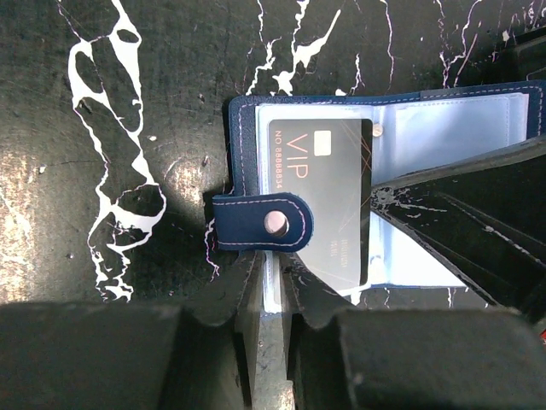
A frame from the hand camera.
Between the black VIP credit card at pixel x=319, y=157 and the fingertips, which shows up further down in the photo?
The fingertips
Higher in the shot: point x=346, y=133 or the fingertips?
Point x=346, y=133
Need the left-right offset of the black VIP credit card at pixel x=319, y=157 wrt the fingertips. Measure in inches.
Right 1 inch
